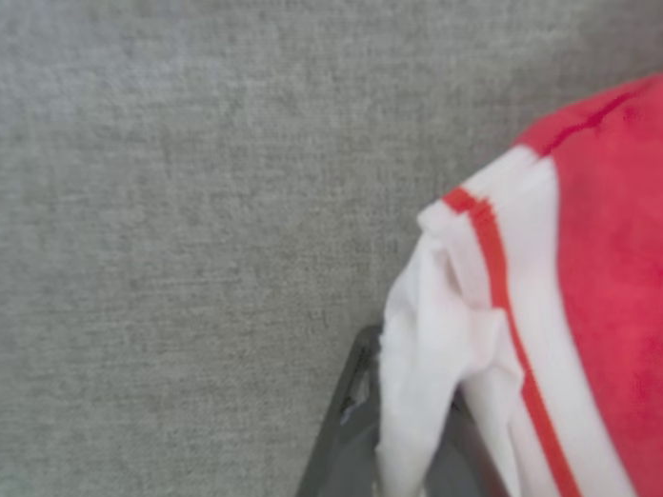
what is distance of the surface at column 130, row 56 to the camera
In mm, please.
Answer:
87
distance from the surface at column 117, row 434 to the surface at column 186, row 208? In mm, please.
Answer:
49
Does the surface at column 117, row 434 sit beyond the 60 millimetres mark from the camera?
Answer:
Yes.
Depth reading at the surface at column 59, row 173? In mm, please.
Answer:
92
Tell me the distance from the camera to the surface at column 521, row 330. In mm, please.
Answer:
77
